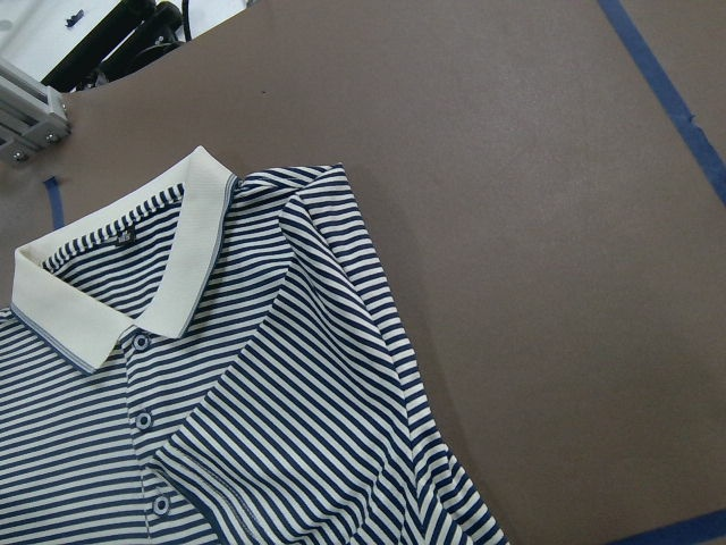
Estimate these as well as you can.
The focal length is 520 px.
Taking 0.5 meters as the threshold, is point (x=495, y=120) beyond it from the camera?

nope

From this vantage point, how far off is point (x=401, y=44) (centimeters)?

34.0 centimeters

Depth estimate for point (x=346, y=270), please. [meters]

0.290 meters

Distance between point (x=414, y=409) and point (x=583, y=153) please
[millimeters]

163 millimeters

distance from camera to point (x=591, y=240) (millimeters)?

270 millimeters

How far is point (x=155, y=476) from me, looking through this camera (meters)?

0.307 meters

